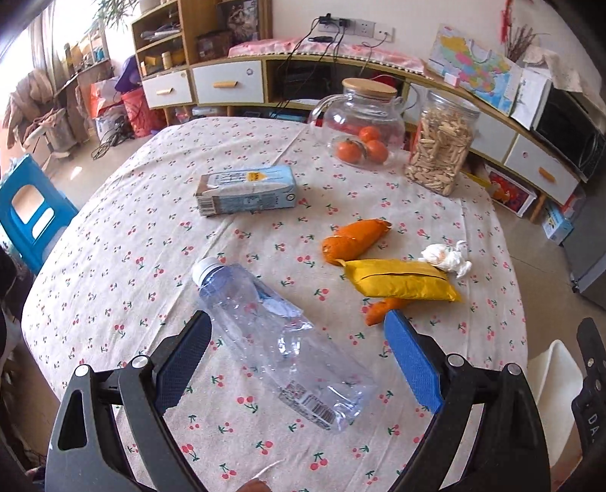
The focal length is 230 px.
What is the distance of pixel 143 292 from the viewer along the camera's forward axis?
0.21 metres

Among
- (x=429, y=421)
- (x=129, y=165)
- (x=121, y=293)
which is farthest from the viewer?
(x=129, y=165)

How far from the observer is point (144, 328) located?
187 mm

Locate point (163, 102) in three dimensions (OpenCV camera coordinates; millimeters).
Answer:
(-744, -784, 921)

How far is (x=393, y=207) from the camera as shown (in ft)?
0.97

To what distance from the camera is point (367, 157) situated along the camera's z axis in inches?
13.47

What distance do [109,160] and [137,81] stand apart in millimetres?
538

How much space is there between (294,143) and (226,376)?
36.2 cm

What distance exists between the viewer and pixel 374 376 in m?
0.17

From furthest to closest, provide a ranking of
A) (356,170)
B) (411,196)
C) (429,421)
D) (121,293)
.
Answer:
(356,170) → (411,196) → (121,293) → (429,421)

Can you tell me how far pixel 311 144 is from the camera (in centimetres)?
38.4

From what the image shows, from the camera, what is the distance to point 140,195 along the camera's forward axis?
1.014ft

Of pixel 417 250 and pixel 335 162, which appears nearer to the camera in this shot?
pixel 417 250

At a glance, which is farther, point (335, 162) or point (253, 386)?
point (335, 162)

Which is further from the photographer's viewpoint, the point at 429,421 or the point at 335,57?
the point at 335,57

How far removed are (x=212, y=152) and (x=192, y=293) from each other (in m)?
0.26

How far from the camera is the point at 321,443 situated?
137 millimetres

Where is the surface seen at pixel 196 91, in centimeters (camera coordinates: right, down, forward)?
(-50.2, -74.1, 85.3)

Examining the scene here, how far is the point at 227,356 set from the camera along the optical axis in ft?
0.59

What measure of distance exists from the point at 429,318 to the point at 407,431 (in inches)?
4.48

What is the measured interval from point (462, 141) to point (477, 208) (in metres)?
0.12

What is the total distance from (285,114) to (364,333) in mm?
959

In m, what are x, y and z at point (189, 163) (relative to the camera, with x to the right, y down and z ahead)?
(-0.194, -0.142, 0.351)
